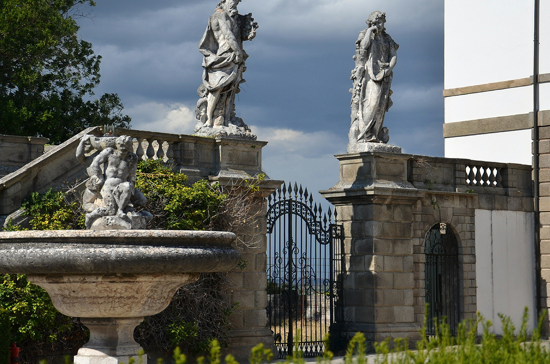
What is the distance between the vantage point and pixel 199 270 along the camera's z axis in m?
7.44

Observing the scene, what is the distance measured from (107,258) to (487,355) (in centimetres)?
330

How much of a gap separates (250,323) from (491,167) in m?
6.57

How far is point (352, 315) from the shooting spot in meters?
14.1

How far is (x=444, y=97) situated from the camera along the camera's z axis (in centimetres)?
1986

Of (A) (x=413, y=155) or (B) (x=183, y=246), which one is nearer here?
(B) (x=183, y=246)

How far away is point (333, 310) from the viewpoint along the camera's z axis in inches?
563

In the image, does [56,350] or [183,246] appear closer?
[183,246]

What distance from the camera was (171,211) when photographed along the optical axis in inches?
449

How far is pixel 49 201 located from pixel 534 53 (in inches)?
459

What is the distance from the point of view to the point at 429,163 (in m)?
15.1

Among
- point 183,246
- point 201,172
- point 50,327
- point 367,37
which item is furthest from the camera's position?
point 367,37

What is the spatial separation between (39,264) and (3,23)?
16433 millimetres

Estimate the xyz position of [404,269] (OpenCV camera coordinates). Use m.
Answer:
(2.19, 1.48, 14.28)

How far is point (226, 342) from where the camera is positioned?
12034 mm

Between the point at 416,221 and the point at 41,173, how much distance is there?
6.63 meters

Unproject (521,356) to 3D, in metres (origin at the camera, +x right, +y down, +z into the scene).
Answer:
(1.34, 0.95, 4.61)

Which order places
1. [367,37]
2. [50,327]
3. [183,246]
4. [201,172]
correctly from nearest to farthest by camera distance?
[183,246], [50,327], [201,172], [367,37]

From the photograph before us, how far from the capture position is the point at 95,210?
811 cm

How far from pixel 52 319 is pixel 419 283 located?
22.0 ft

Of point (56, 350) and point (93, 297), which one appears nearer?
point (93, 297)

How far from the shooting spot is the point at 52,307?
10200 millimetres

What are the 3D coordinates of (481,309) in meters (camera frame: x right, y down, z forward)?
(3.89, 2.40, 15.95)
